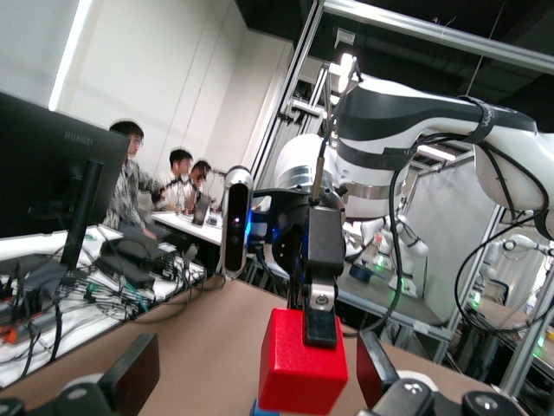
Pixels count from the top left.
1. sideways + vertical offset from gripper axis to the red block at column 303, row 368
Give it in inches.
Right 1.1 inches / down 2.6 inches.
2. From the camera, how far is the red block at column 303, row 368 (inches)?
Approximately 10.1 inches.
